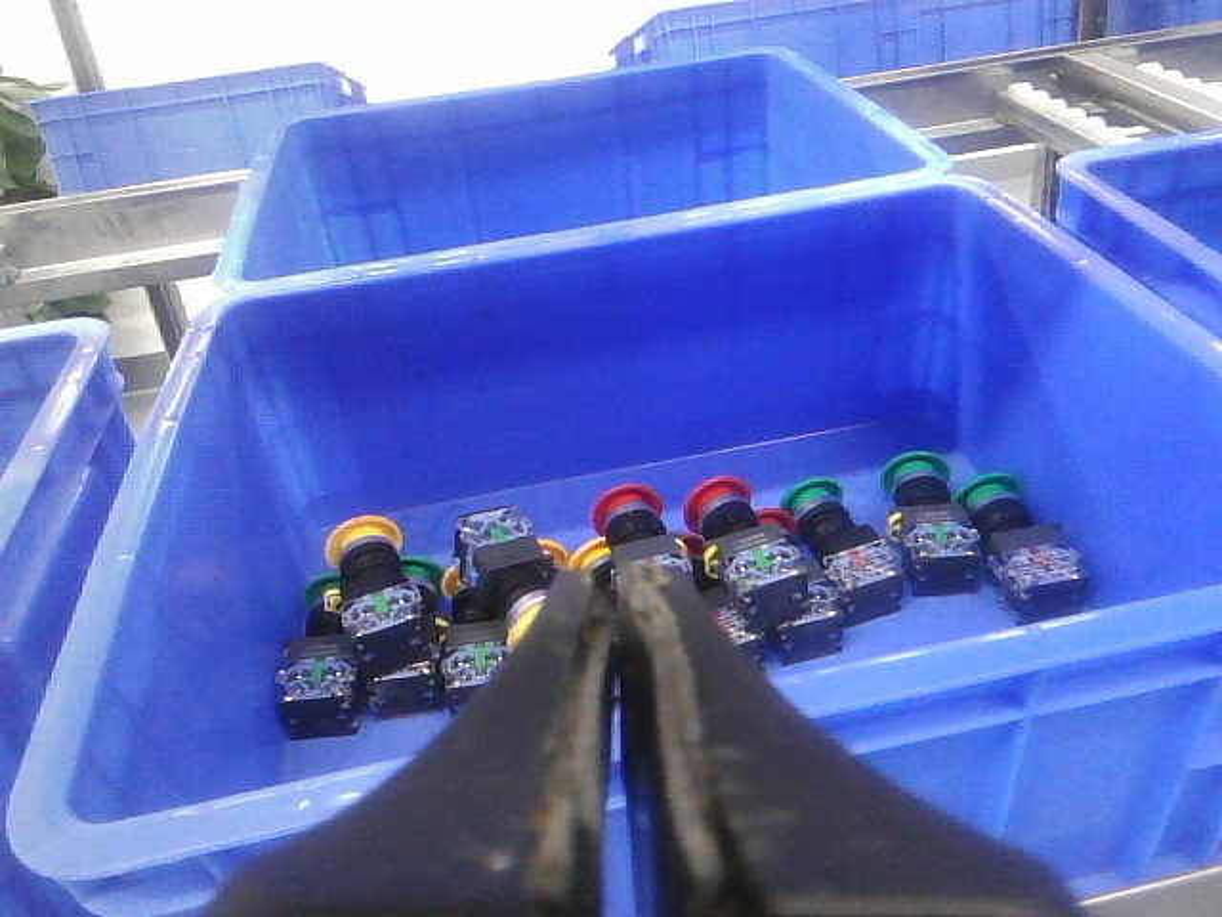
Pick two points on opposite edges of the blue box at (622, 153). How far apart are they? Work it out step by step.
Real size: about 43.0 cm
Opposite edges: (237, 207), (888, 116)
Size in pixels = sqrt((888 - 237)^2 + (207 - 116)^2) = 657 px
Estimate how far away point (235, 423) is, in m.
0.46
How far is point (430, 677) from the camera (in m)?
0.44
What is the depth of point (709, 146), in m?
0.81
